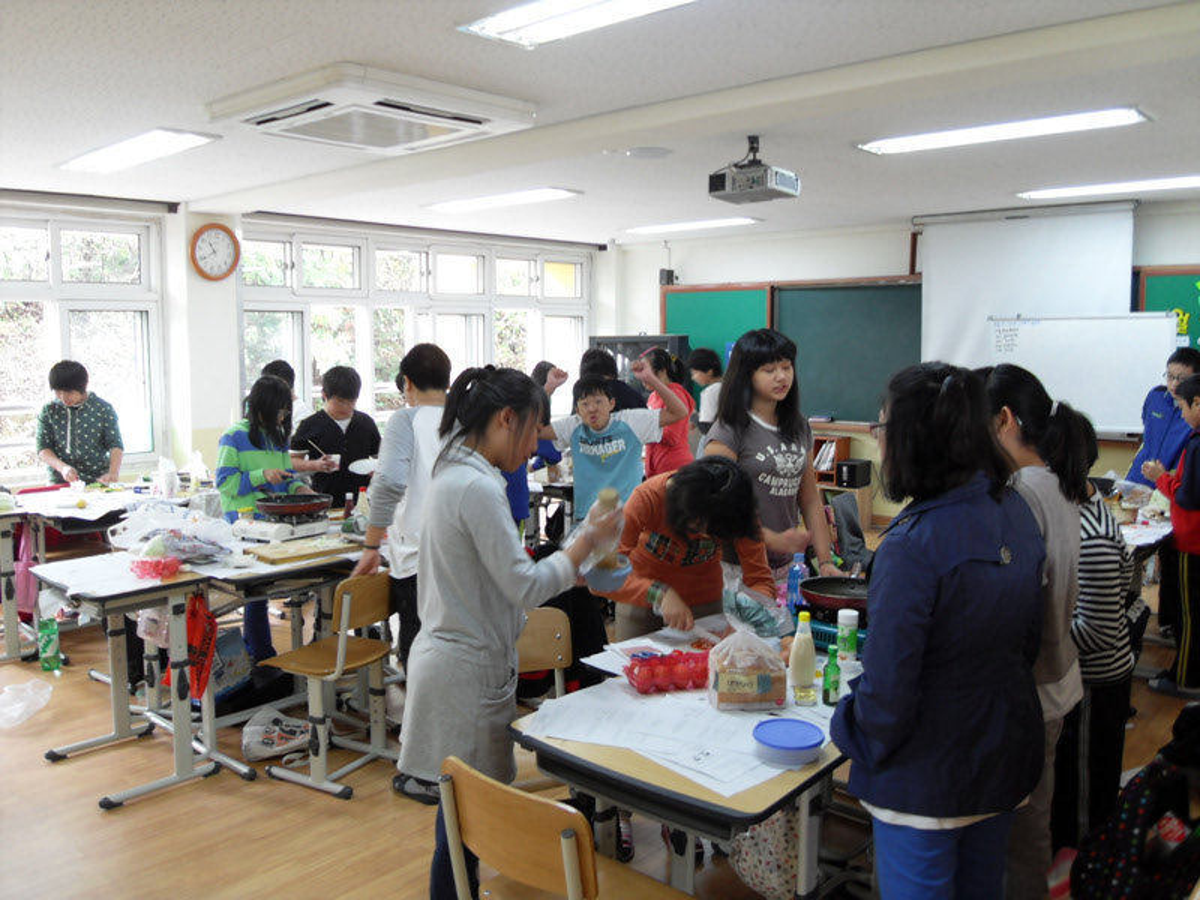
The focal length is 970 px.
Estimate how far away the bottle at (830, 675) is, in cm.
237.1
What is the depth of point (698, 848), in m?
3.088
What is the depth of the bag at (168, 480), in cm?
533.6
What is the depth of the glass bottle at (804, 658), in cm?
236.8
